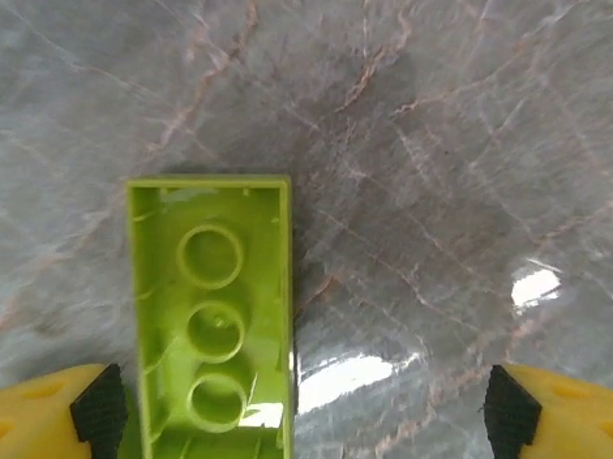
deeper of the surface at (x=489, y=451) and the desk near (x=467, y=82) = surface at (x=489, y=451)
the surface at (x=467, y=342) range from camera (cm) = 11.7
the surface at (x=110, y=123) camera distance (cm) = 10.9
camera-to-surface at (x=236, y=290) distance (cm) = 10.7
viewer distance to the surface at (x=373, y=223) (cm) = 11.1
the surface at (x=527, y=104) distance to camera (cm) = 10.3
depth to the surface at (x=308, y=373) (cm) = 12.1
